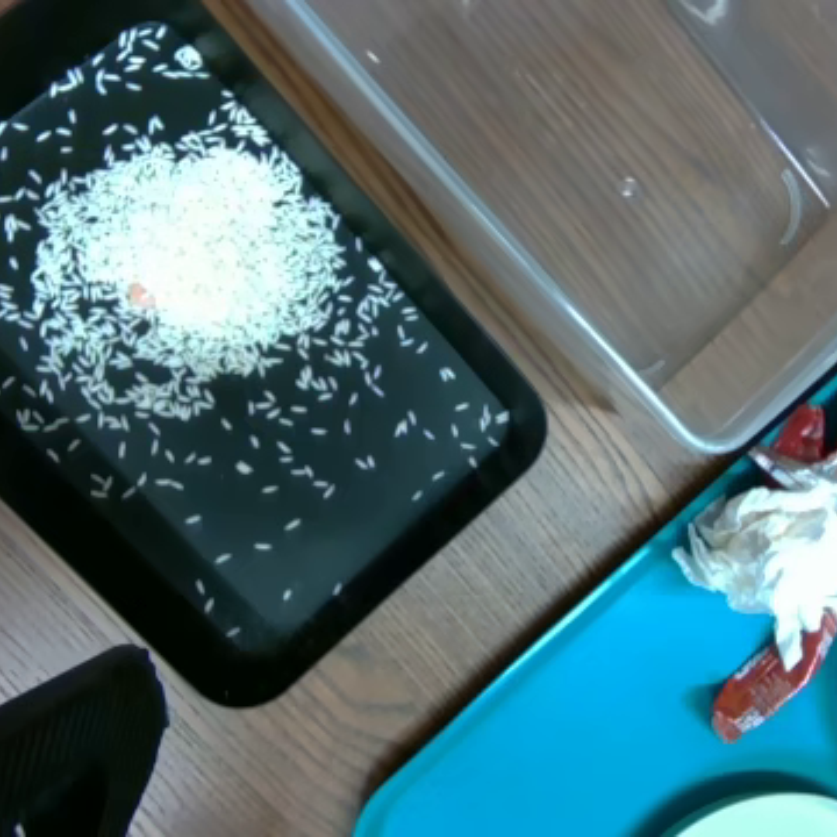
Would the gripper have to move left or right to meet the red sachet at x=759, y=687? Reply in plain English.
That's right.
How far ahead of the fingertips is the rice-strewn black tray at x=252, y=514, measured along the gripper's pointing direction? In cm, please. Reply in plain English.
21.8 cm or so.
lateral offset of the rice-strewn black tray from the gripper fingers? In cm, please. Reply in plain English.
12.2 cm left to line up with the rice-strewn black tray.
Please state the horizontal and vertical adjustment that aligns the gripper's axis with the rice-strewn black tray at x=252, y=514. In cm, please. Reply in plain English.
To line the gripper up with the rice-strewn black tray at x=252, y=514 in its own frame, it should move 12.2 cm left and 11.8 cm down.
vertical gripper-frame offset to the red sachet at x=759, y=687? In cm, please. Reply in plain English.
Target offset 21.4 cm down.
